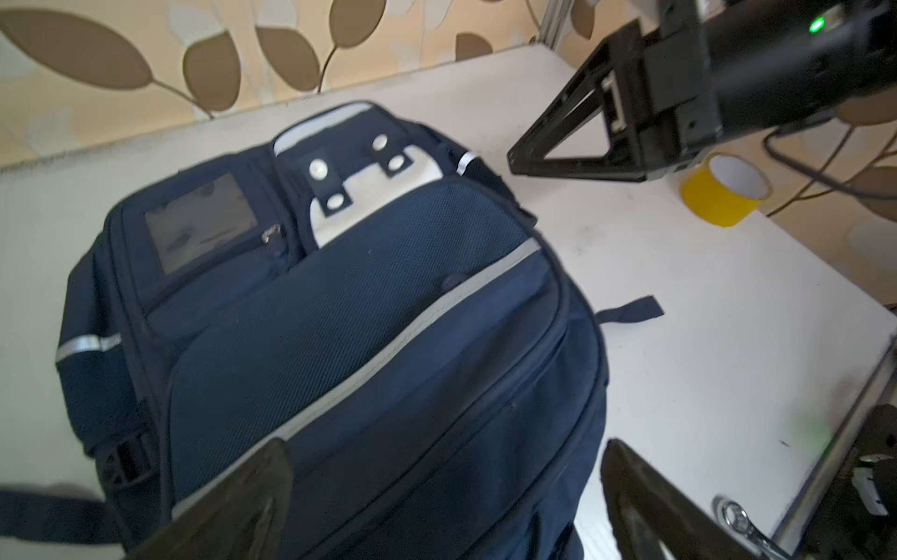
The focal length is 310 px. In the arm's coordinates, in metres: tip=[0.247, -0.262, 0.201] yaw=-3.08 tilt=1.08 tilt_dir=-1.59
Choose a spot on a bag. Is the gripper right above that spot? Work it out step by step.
Bag: pixel (328, 294)
Spot straight below the gripper: (429, 472)
Offset right in the image ≈ -0.066 m
Offset up in the image ≈ 0.094 m
Image right, in the arm's axes = (cos(yaw), sin(yaw)) = (cos(-3.08), sin(-3.08)) = (-0.998, -0.062)
Image up, in the arm's axes = (-sin(yaw), cos(yaw)) = (0.062, -0.998)
Move = offset right × image right + offset up × image up = -0.066 × (-0.998, -0.062) + 0.094 × (0.062, -0.998) = (0.072, -0.090) m
New position = tip + move = (0.247, -0.262) + (0.072, -0.090) = (0.319, -0.352) m
Distance to move = √(0.072² + (-0.090)²) = 0.115 m
Lined up (within 0.02 m)? 0.115 ≥ 0.02, so no
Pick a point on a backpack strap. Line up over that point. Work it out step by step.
Backpack strap: pixel (640, 310)
Spot straight below the gripper: (429, 472)
Offset right in the image ≈ 0.246 m
Offset up in the image ≈ 0.159 m
Image right, in the arm's axes = (cos(yaw), sin(yaw)) = (cos(-3.08), sin(-3.08)) = (-0.998, -0.062)
Image up, in the arm's axes = (-sin(yaw), cos(yaw)) = (0.062, -0.998)
Move = offset right × image right + offset up × image up = 0.246 × (-0.998, -0.062) + 0.159 × (0.062, -0.998) = (-0.236, -0.174) m
New position = tip + move = (0.247, -0.262) + (-0.236, -0.174) = (0.011, -0.436) m
Distance to move = √((-0.236)² + (-0.174)²) = 0.293 m
Lined up before the move (within 0.02 m)? 0.293 ≥ 0.02, so no
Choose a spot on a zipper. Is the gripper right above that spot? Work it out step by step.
Zipper: pixel (272, 240)
Spot straight below the gripper: (429, 472)
Offset right in the image ≈ -0.129 m
Offset up in the image ≈ 0.158 m
Image right, in the arm's axes = (cos(yaw), sin(yaw)) = (cos(-3.08), sin(-3.08)) = (-0.998, -0.062)
Image up, in the arm's axes = (-sin(yaw), cos(yaw)) = (0.062, -0.998)
Move = offset right × image right + offset up × image up = -0.129 × (-0.998, -0.062) + 0.158 × (0.062, -0.998) = (0.139, -0.150) m
New position = tip + move = (0.247, -0.262) + (0.139, -0.150) = (0.386, -0.412) m
Distance to move = √(0.139² + (-0.150)²) = 0.205 m
Lined up (within 0.02 m)? 0.205 ≥ 0.02, so no
